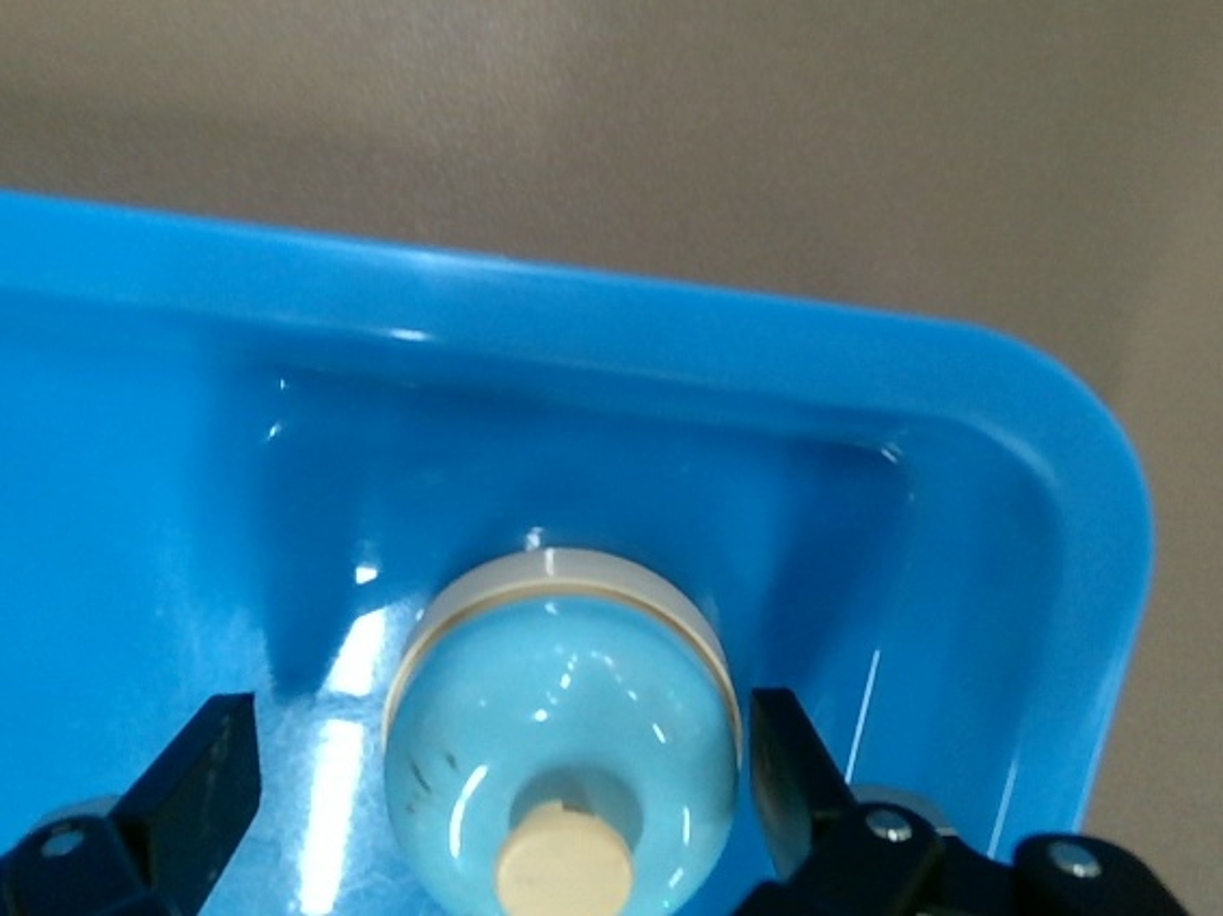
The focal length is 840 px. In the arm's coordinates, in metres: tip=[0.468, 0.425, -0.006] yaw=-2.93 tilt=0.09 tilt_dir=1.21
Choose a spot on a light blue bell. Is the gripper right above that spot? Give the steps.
Light blue bell: pixel (565, 711)
Spot straight below the gripper: (503, 705)
Offset right in the image ≈ 0.014 m
Offset up in the image ≈ 0.024 m
Image right, in the arm's axes = (cos(yaw), sin(yaw)) = (cos(-2.93), sin(-2.93)) = (-0.978, -0.210)
Image up, in the arm's axes = (-sin(yaw), cos(yaw)) = (0.210, -0.978)
Move = offset right × image right + offset up × image up = 0.014 × (-0.978, -0.210) + 0.024 × (0.210, -0.978) = (-0.009, -0.026) m
New position = tip + move = (0.468, 0.425) + (-0.009, -0.026) = (0.459, 0.399) m
Length of the move = √((-0.009)² + (-0.026)²) = 0.028 m
Lined up (within 0.02 m)? 0.028 ≥ 0.02, so no
